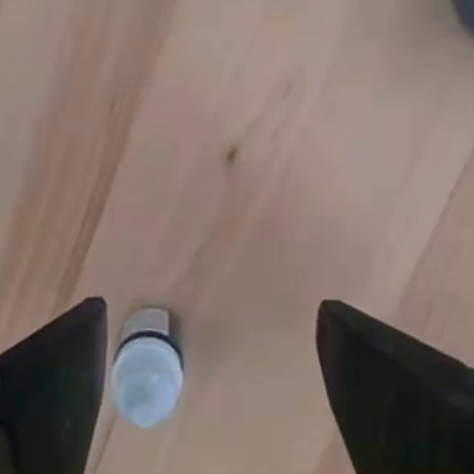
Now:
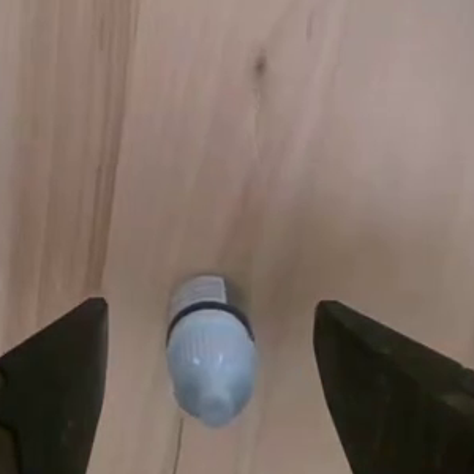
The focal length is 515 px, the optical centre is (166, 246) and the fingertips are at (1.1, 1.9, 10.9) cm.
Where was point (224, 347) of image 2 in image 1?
[159, 368]
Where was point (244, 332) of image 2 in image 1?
[175, 358]
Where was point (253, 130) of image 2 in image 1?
[218, 199]
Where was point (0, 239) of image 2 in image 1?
out of view
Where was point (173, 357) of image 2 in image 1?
[118, 373]
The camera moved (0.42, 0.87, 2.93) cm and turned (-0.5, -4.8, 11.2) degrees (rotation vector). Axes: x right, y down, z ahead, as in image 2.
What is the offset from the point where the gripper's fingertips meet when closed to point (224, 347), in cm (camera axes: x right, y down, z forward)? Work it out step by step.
Match in image 1: (159, 368)
Lens distortion: small
With the camera's turn undone = (159, 368) rotated by (0.5, 4.8, -11.2) degrees = (225, 359)
Shift in y = 359 − 347 = 12 px
Pixels from centre = 359 − 246 = 113 px
Depth = (focal length × move down − pixels from centre × move ahead) / shift = (515 × 0.87 − 113 × 2.93) / 12 = (448.05 − 331.09) / 12 = 116.96 / 12 = 9.7 cm
Right of the camera = (x − centre x) × depth / focal length = (224 − 166) × 9.7 / 515 = 1.1 cm
Down from the camera = (y − centre y) × depth / focal length = (347 − 246) × 9.7 / 515 = 1.9 cm
From the fingertips = (right, down, depth) − fingertips = (1.1, 1.9, 9.7) − (1.1, 1.9, 10.9) = (0.0, 0.0, -1.2) cm
Between the fingers? yes
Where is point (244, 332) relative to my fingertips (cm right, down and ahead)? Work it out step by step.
Match in image 1: (175, 358)
Lens distortion: small
With the camera's turn undone = (175, 358) rotated by (0.5, 4.8, -11.2) degrees = (239, 346)
Shift in y = 346 − 332 = 14 px
Pixels from centre = 346 − 246 = 100 px
Depth = (focal length × move down − pixels from centre × move ahead) / shift = (515 × 0.87 − 100 × 2.93) / 14 = (448.05 − 293) / 14 = 155.05 / 14 = 11.1 cm
Right of the camera = (x − centre x) × depth / focal length = (244 − 166) × 11.1 / 515 = 1.7 cm
Down from the camera = (y − centre y) × depth / focal length = (332 − 246) × 11.1 / 515 = 1.9 cm
From the fingertips = (right, down, depth) − fingertips = (1.7, 1.9, 11.1) − (1.1, 1.9, 10.9) = (0.6, 0.0, 0.2) cm
Between the fingers? yes
